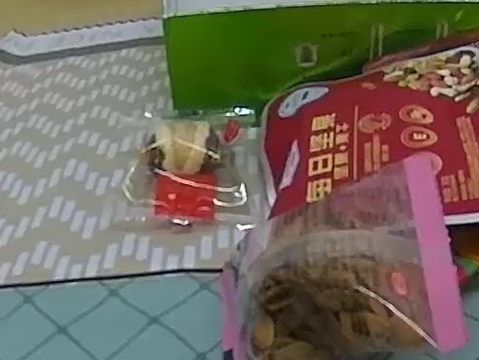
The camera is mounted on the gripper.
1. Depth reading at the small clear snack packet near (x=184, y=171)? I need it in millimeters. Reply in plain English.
291 millimetres, roughly.
